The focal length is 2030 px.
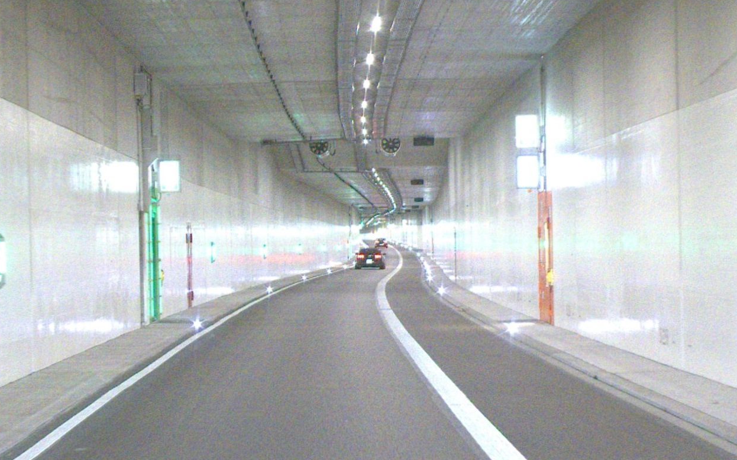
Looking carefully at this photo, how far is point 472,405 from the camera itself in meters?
20.4

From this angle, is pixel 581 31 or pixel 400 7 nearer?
pixel 400 7

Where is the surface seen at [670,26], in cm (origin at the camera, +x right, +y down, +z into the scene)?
(373, -250, 2516)

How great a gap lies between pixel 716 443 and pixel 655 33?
1044cm

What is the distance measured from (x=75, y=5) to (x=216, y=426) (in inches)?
393

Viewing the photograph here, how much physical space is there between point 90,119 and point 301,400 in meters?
8.25

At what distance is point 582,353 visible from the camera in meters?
30.3

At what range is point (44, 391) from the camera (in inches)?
836

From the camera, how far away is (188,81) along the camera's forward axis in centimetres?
4080

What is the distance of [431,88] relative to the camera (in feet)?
144

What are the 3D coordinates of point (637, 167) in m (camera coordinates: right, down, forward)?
(3.72, -0.86, 28.12)

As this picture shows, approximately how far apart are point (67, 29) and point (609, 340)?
1045cm

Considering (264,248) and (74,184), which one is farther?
(264,248)

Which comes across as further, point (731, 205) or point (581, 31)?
point (581, 31)

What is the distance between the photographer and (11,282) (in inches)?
809

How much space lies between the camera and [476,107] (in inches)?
1953

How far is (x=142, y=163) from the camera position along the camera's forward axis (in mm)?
34724

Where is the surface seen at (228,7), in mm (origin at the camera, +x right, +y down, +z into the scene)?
(-1984, -3124, 28643)

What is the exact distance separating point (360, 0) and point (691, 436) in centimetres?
1116

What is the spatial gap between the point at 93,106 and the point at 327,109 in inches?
867

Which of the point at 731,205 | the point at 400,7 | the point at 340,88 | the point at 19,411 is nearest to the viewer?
the point at 19,411

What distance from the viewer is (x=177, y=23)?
30.5 metres

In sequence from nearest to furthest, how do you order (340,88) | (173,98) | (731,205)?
(731,205) < (173,98) < (340,88)
